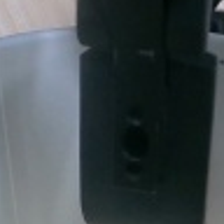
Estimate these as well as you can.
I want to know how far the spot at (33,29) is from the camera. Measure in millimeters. 272 millimeters.
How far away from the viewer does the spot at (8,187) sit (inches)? 3.8 inches.
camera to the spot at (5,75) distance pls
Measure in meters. 0.092 meters.
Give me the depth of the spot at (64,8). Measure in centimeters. 29.5 centimeters.
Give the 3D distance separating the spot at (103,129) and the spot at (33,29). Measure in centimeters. 20.7 centimeters.
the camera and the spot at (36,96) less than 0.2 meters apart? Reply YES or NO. YES.
